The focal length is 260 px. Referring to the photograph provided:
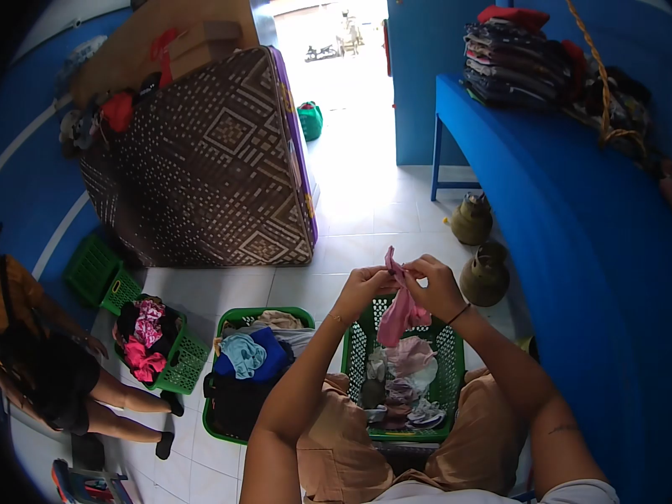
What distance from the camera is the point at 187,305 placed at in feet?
4.914

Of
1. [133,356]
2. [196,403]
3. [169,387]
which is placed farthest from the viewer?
[196,403]

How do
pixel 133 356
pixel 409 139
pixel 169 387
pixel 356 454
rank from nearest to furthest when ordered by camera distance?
pixel 356 454
pixel 133 356
pixel 169 387
pixel 409 139

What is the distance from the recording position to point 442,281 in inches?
14.23

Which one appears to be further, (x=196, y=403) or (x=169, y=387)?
(x=196, y=403)

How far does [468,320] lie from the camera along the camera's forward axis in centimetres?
34.3

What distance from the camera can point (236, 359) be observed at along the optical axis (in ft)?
2.689

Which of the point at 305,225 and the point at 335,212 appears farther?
the point at 335,212

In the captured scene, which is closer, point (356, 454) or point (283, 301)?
point (356, 454)

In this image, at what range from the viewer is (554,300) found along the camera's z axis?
13.71 inches

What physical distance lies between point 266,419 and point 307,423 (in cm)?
6.4

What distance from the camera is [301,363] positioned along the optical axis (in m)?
0.346

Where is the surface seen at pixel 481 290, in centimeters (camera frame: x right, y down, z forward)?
(64.1, 17.4, 101.4)

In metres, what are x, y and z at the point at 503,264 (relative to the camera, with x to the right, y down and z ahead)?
(0.765, 0.056, 1.008)

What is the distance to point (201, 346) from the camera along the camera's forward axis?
48.35 inches

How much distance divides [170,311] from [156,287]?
84.5 cm

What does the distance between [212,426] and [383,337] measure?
2.366 ft

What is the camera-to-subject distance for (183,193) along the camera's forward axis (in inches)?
50.07

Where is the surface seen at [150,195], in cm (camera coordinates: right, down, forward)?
(-119.4, -35.6, 131.4)

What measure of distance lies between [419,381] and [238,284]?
1.168 meters

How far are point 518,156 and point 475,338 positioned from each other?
0.452 metres

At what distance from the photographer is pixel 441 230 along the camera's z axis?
1.493 m

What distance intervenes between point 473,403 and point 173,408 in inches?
57.91
